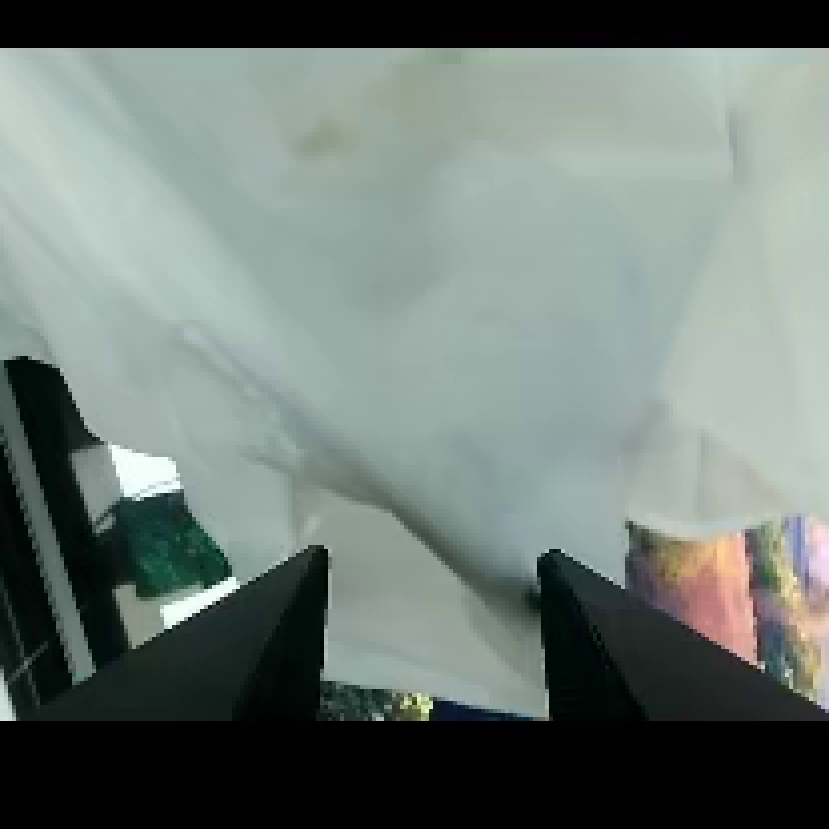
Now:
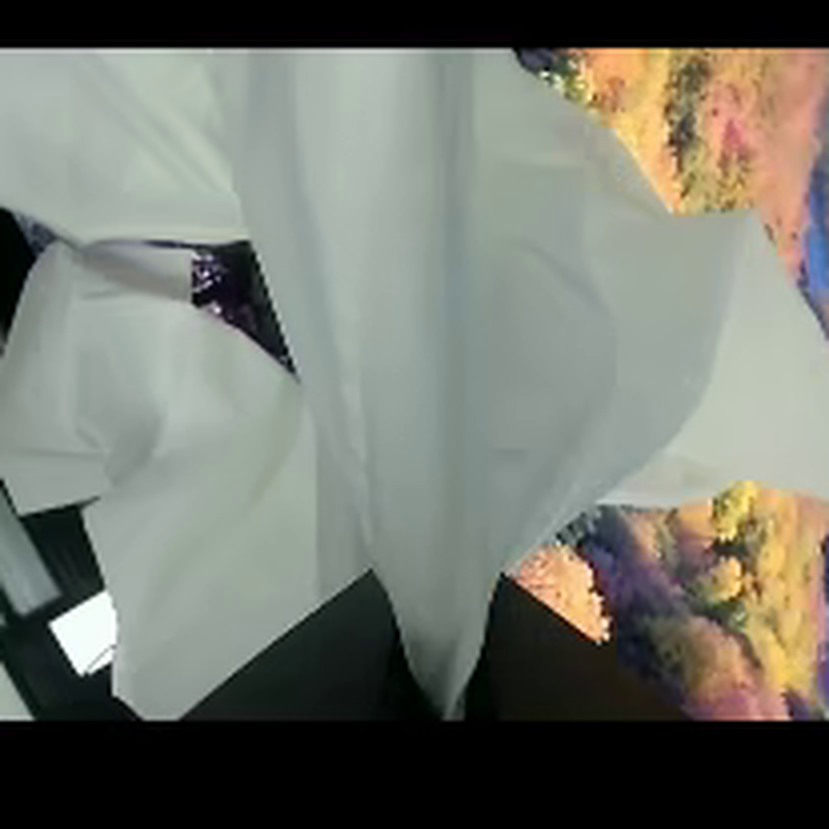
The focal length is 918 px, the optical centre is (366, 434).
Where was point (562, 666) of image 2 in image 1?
on the gripper
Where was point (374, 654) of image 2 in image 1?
on the gripper
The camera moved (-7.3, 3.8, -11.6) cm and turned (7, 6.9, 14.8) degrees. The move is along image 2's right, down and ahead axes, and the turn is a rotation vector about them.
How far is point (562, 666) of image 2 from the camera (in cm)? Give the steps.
In image 1: it moves with the camera, so can't triangulate
Depth: about 11.8 cm
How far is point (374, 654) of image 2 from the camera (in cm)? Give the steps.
In image 1: it moves with the camera, so can't triangulate
Depth: about 12.3 cm
